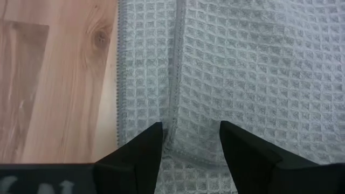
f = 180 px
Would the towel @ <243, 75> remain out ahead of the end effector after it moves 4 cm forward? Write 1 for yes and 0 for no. 0
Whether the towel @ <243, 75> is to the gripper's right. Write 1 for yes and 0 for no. 1
